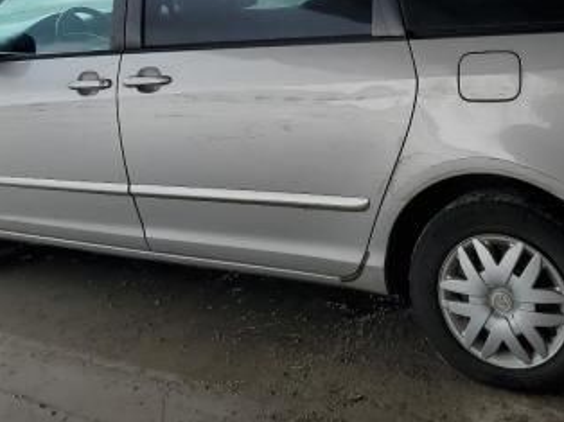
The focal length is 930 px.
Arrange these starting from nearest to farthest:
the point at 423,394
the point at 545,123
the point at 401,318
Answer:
the point at 545,123, the point at 423,394, the point at 401,318

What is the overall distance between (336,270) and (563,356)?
831 mm

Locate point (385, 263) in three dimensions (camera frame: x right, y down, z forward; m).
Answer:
(0.35, 0.18, 3.14)

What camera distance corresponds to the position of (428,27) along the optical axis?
2.85m

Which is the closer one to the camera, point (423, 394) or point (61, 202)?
point (423, 394)

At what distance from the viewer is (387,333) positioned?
3593mm

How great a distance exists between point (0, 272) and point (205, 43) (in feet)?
6.37

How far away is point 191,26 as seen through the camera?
3.39 m

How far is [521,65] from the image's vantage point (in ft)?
8.73

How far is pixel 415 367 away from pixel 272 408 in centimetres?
53

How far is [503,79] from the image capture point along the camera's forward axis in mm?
2693

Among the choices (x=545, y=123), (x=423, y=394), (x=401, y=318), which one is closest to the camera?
(x=545, y=123)

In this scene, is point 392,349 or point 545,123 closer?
point 545,123

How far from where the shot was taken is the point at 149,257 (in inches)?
152

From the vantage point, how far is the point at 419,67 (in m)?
2.84

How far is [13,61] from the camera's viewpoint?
13.0ft

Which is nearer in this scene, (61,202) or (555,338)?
(555,338)

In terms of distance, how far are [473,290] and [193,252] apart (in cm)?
119

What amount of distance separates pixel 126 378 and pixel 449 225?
1338 millimetres

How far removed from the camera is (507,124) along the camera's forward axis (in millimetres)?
2699

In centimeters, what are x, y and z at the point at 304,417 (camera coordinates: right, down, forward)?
(8, 66, 306)

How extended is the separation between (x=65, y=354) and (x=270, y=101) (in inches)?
52.8

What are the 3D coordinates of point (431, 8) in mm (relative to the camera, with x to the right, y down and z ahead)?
(471, -638, 2854)
